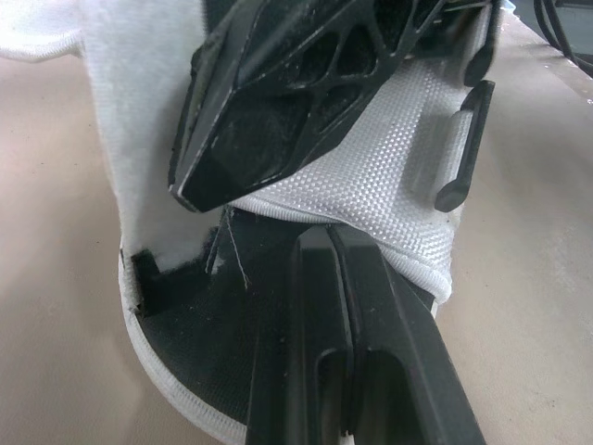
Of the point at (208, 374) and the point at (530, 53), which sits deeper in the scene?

The point at (530, 53)

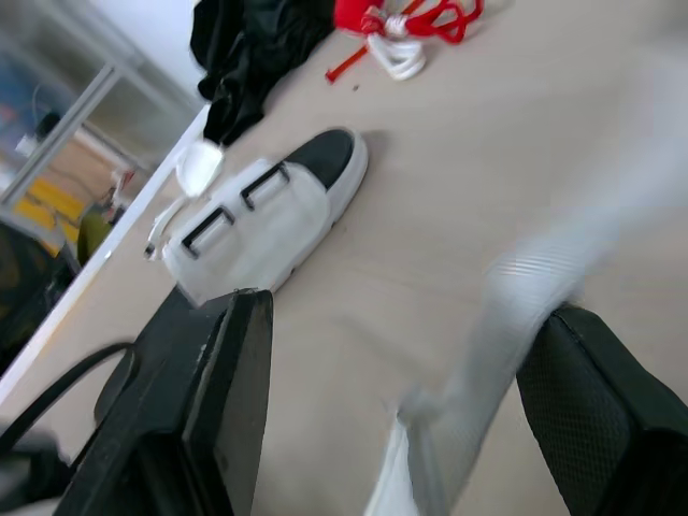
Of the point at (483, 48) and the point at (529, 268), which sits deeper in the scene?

The point at (483, 48)

